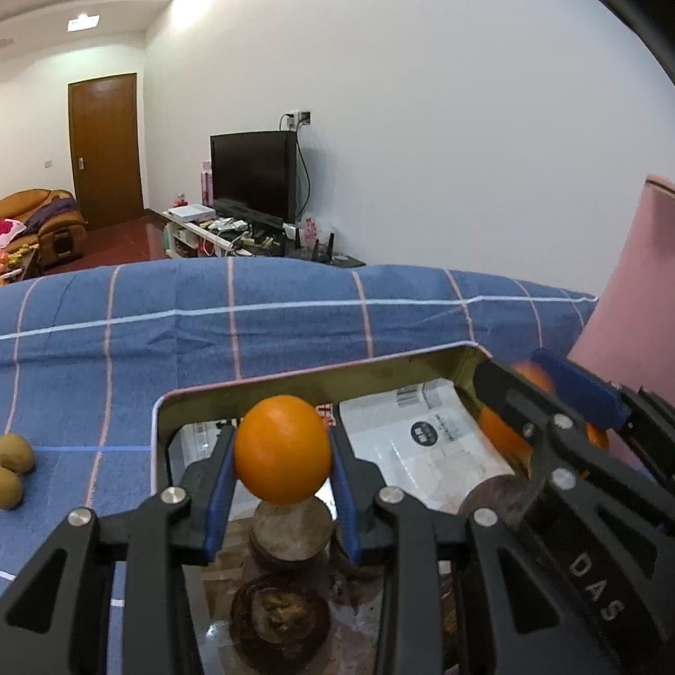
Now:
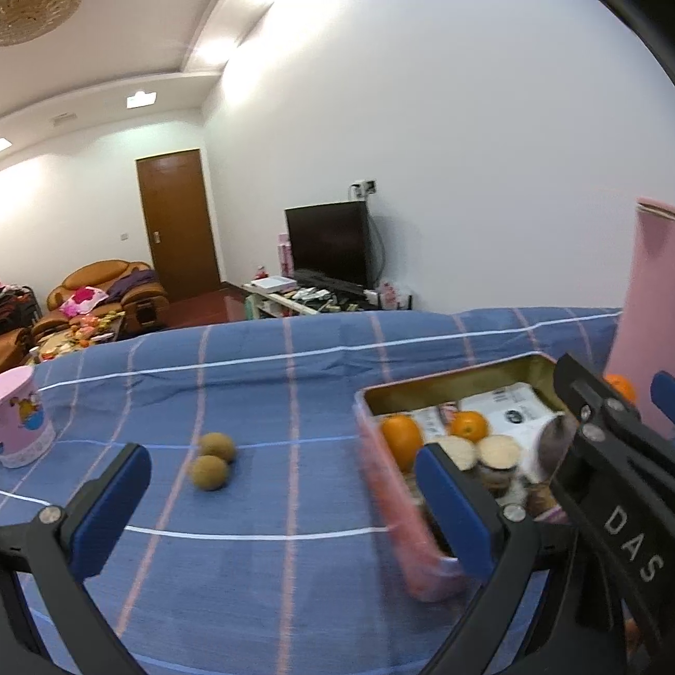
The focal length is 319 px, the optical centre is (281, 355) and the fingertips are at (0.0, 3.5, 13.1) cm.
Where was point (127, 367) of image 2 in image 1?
out of view
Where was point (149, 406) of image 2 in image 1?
out of view
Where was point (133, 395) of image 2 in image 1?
out of view
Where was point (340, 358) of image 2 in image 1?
[170, 327]
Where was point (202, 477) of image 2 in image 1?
out of view
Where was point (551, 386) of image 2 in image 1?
[475, 394]
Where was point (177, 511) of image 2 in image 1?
out of view
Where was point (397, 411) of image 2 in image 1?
[231, 417]
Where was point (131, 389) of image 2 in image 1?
out of view
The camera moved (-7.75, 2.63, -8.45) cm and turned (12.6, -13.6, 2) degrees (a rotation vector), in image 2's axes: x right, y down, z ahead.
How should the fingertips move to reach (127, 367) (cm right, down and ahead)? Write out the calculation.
Match in image 1: out of view, so can't triangulate
Depth by eye ≈ 33.3 cm
Right of the camera ≈ -17.6 cm
Down from the camera ≈ 1.4 cm
From the fingertips = (right, down, depth) - fingertips = (-17.6, 1.4, 33.3) - (0.0, 3.5, 13.1) = (-17.6, -2.1, 20.2) cm
Between the fingers? no
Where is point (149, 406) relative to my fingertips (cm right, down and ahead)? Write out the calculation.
Match in image 1: out of view, so can't triangulate
Depth by eye ≈ 31.0 cm
Right of the camera ≈ -13.7 cm
Down from the camera ≈ 5.3 cm
From the fingertips = (right, down, depth) - fingertips = (-13.7, 5.3, 31.0) - (0.0, 3.5, 13.1) = (-13.7, 1.8, 17.9) cm
Between the fingers? no
